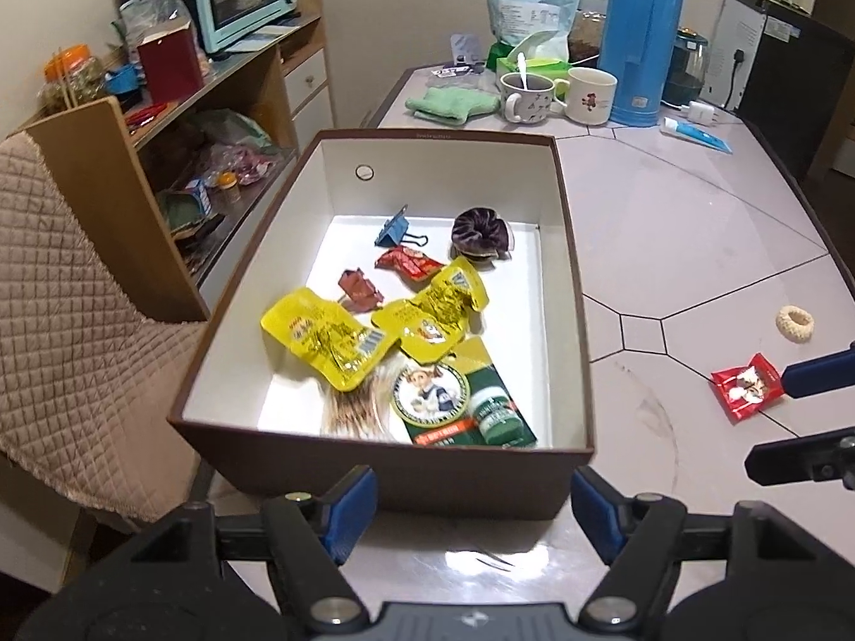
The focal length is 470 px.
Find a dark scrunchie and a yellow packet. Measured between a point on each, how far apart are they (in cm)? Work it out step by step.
Dark scrunchie: at (477, 231), depth ≈ 47.3 cm
Yellow packet: at (309, 325), depth ≈ 38.6 cm
Offset across the image ≈ 17.8 cm
Depth offset = 47.3 - 38.6 = 8.7 cm
Straight-line distance = √(offset across the image² + depth offset²) = √(17.8² + 8.7²) = 19.8 cm
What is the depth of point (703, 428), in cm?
38.0
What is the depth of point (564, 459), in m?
0.237
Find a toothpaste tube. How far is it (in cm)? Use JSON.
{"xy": [674, 128], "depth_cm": 69.4}
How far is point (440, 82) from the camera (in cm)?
74.8
